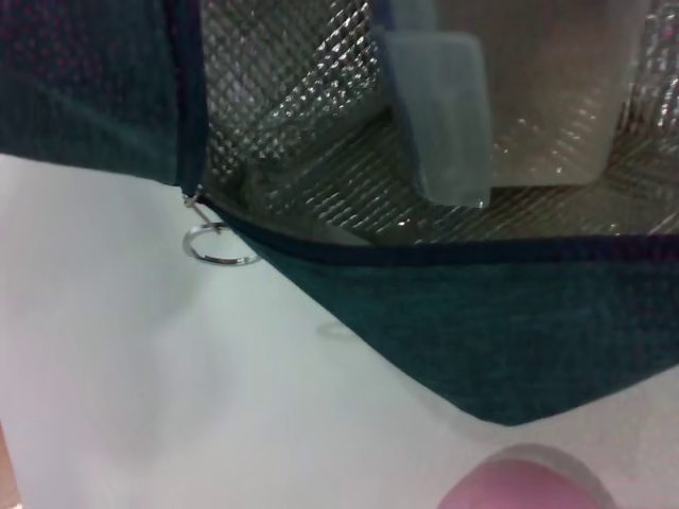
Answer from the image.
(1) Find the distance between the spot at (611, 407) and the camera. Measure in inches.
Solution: roughly 9.3 in
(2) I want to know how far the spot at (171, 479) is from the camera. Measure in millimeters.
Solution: roughly 275 mm
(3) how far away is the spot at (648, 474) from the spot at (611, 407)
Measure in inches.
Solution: roughly 1.0 in
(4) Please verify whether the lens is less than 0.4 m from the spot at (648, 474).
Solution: yes
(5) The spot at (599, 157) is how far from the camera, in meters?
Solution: roughly 0.227 m
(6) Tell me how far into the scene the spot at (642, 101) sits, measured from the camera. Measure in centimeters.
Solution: roughly 22.6 cm
